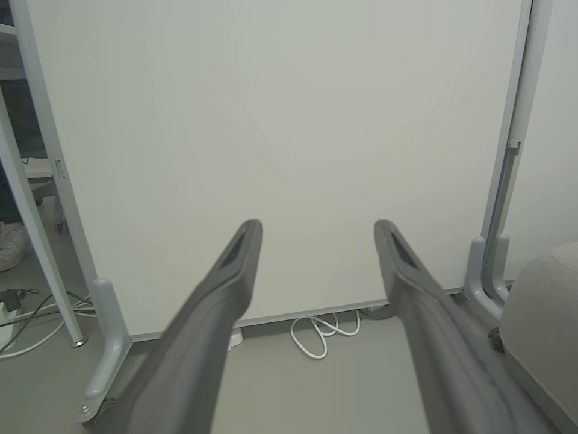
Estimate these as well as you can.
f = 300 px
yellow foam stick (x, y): Yellow foam stick not found.
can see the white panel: Yep.
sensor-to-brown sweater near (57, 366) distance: Brown sweater not visible.
